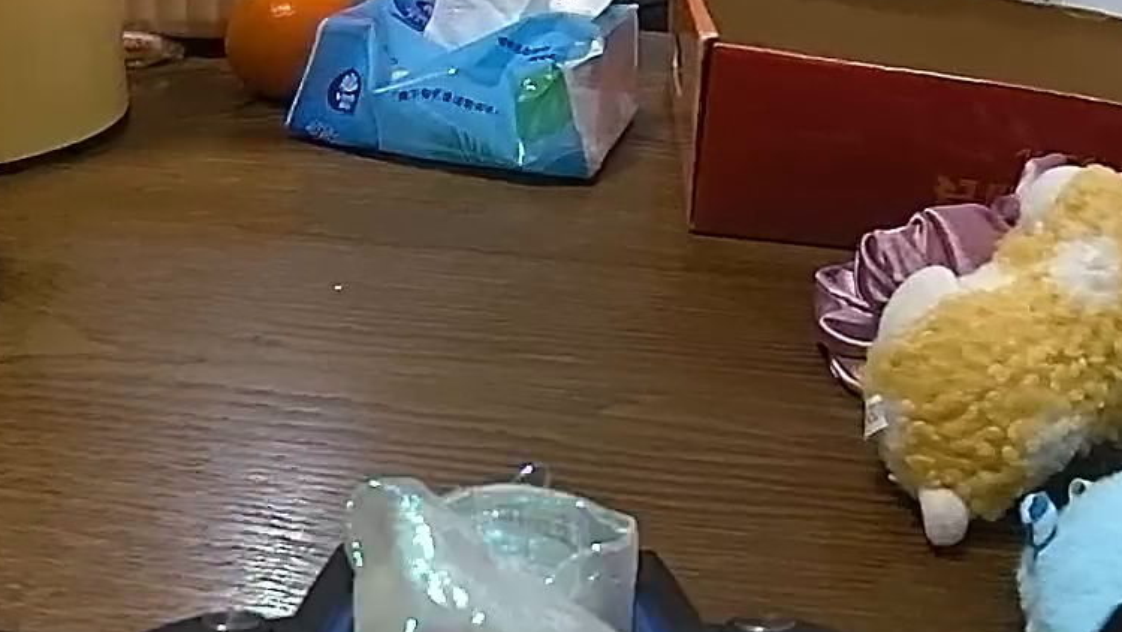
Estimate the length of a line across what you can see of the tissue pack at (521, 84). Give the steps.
Actual span ~ 13.9 cm
Edge pixels: (308, 66), (638, 95)
Span in the image = sqrt((638 - 308)**2 + (95 - 66)**2) = 331 px
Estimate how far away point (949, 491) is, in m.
0.242
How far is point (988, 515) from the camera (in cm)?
24.4
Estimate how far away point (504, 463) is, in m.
0.271
